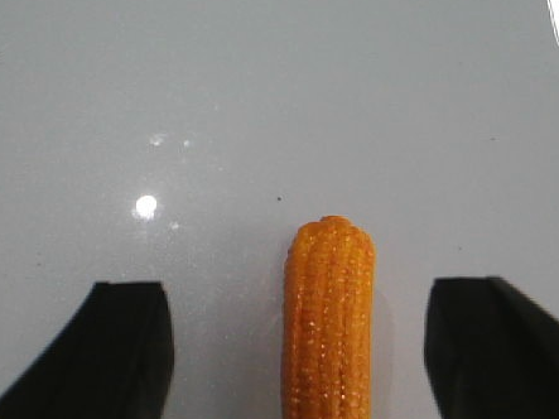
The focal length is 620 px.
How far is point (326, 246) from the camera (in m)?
0.310
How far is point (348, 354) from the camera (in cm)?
28.4
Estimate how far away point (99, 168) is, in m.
0.386
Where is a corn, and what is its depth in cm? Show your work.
Position in the image: (329, 345)
Opposite edges: (283, 344), (371, 347)
Size in the image = sqrt((371 - 283)^2 + (347 - 344)^2) = 88 px
Real size: about 4.1 cm
Distance = focal length * real size / size in the image = 620 * 4.1 / 88 = 28.9 cm
